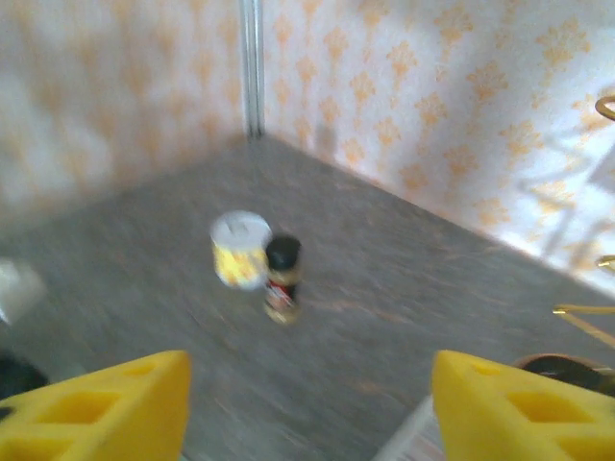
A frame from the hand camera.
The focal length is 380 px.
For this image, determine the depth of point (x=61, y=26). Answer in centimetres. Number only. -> 57.0
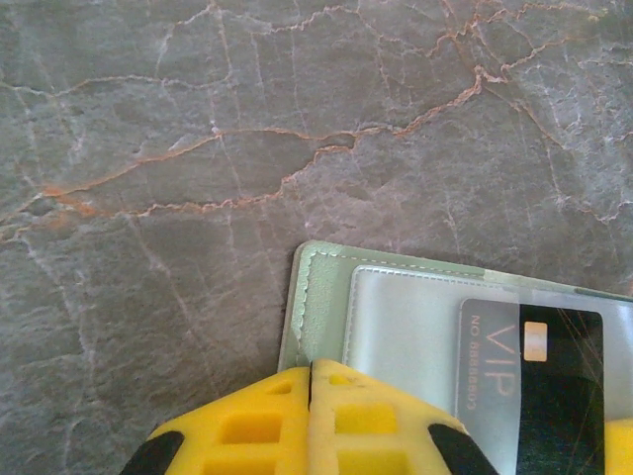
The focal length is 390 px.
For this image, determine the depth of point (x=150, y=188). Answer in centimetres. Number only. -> 8.5
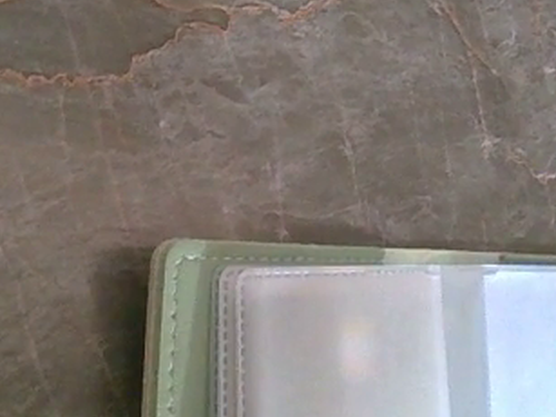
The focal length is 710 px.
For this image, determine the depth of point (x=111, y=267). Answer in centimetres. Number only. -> 11.9
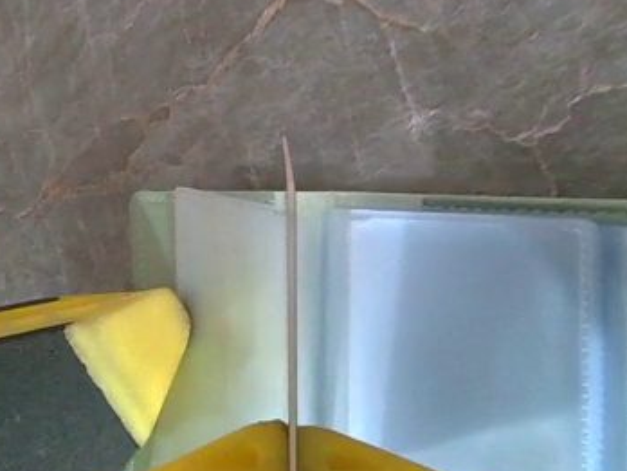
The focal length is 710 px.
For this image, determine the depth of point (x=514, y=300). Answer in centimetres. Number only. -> 13.5
